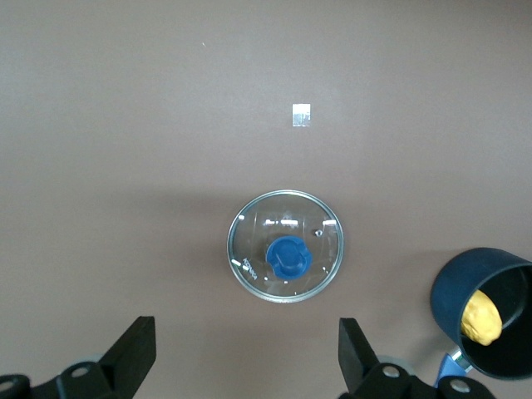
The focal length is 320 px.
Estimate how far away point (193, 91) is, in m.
0.43
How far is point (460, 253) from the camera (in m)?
0.49
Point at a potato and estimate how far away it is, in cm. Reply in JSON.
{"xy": [480, 317], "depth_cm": 45.5}
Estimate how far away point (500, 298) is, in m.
0.50
